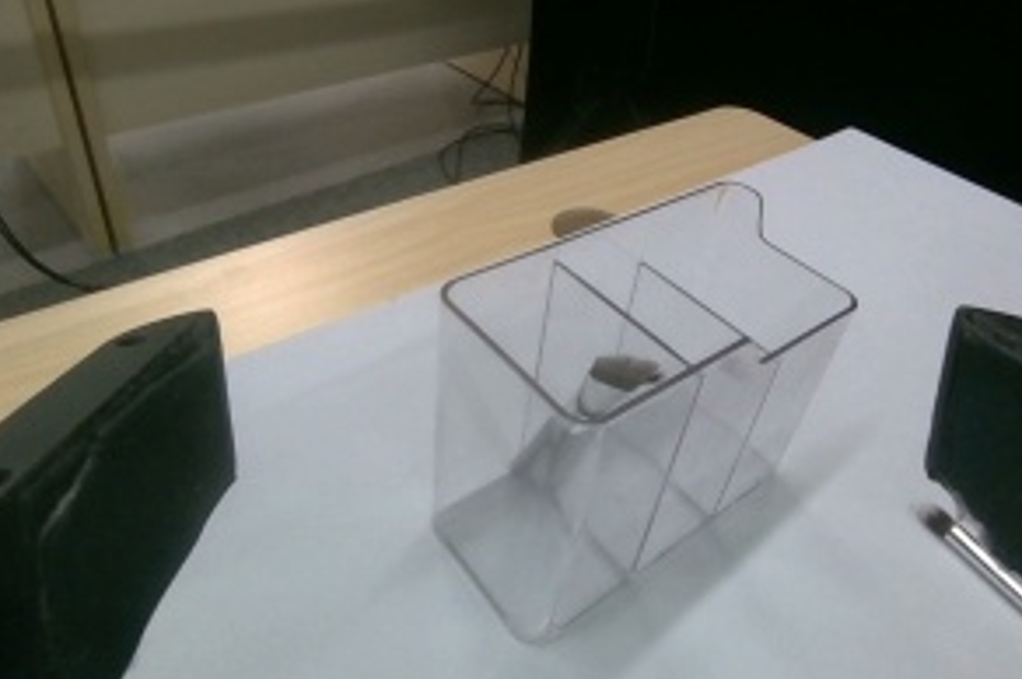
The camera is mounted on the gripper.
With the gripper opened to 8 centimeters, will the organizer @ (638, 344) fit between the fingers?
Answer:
Nope.
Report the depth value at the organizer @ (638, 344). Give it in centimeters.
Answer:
Approx. 20.8 centimeters.
